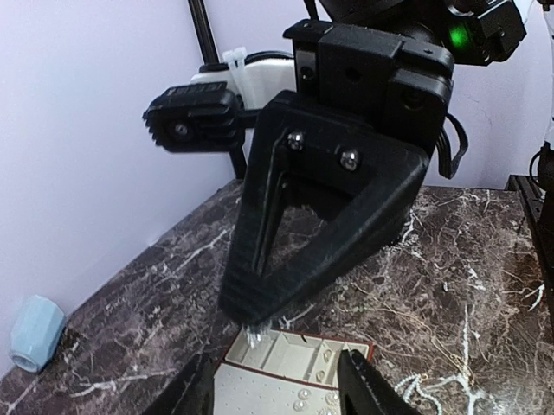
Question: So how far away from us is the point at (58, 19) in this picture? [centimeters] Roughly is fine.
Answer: 39 centimeters.

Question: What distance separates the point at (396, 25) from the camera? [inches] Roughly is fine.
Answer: 6 inches.

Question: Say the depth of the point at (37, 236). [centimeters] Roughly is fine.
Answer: 42 centimeters.

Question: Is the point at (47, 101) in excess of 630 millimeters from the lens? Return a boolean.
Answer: False

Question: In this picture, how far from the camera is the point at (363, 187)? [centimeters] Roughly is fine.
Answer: 10 centimeters.

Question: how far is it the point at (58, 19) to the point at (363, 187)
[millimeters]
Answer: 633 millimeters.

